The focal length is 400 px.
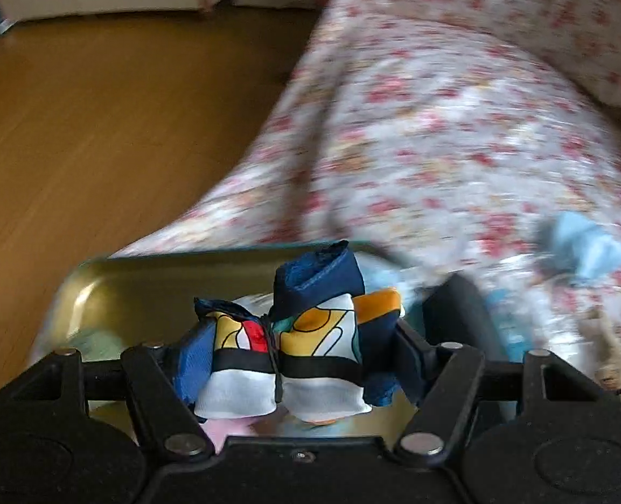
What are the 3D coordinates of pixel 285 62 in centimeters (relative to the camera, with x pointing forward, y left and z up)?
(112.1, 7.4, 57.1)

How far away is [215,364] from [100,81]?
134.4 centimetres

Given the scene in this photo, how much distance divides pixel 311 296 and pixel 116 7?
68.14 inches

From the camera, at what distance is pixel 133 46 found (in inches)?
48.00

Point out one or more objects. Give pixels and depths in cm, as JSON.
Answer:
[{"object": "gold-lined tin", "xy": [97, 290], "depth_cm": 33.4}, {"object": "bundled patterned cloth", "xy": [288, 349], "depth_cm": 13.2}]

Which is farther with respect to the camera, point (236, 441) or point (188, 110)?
point (188, 110)

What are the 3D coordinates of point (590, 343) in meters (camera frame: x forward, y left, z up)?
(0.248, -0.214, -0.073)

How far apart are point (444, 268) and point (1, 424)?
1.038 feet

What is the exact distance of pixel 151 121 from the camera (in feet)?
3.288

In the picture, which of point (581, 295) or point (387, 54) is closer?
point (581, 295)

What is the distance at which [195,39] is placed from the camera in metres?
1.212

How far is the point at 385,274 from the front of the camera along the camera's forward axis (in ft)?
0.939

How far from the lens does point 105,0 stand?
126.9 centimetres

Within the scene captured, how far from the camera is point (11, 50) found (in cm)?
136.3

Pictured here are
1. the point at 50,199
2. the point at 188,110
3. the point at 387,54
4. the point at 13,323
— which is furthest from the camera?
the point at 188,110

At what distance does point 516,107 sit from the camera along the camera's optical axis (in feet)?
1.410

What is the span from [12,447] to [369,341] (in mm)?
108

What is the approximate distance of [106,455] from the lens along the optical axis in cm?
5.3
